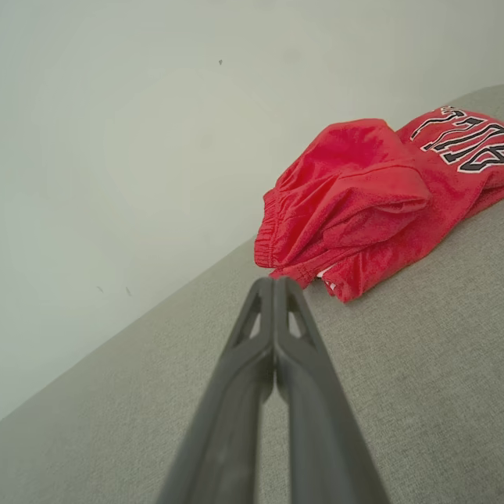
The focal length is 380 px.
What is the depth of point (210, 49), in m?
0.545
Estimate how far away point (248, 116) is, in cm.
59.2
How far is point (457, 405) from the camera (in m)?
0.203
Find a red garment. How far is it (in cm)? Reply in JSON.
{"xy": [354, 223], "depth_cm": 27.9}
